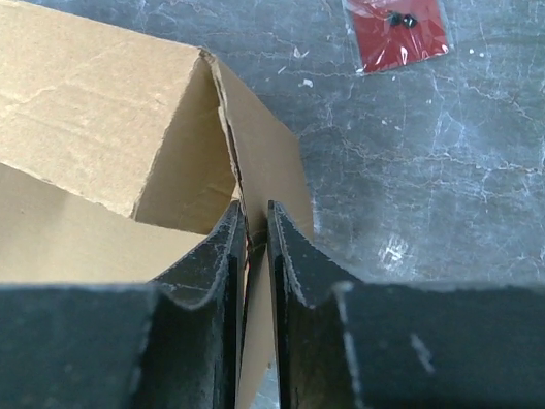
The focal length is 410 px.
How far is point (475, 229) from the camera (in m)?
0.279
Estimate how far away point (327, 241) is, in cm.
30.3
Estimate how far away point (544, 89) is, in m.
0.272
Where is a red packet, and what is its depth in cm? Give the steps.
Pixel: (397, 24)
Edges: (349, 29), (440, 6)
Size in the image = sqrt((440 - 349)**2 + (29 - 6)**2) = 94 px
Real size ~ 6.5 cm
Depth = focal length * real size / size in the image = 410 * 6.5 / 94 = 28.4 cm
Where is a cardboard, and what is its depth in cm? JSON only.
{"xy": [99, 146], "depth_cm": 13.2}
